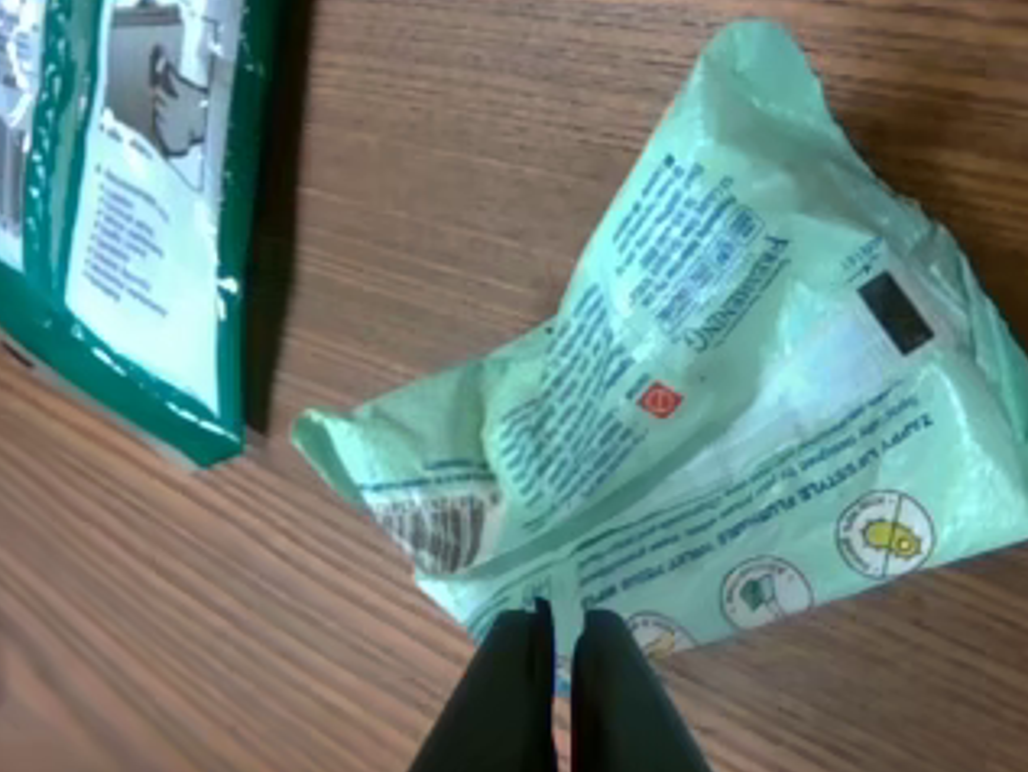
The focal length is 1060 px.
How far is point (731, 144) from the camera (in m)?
0.139
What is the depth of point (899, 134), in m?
0.157
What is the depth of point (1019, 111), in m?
0.147
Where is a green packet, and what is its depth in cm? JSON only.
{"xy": [776, 433], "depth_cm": 14.6}
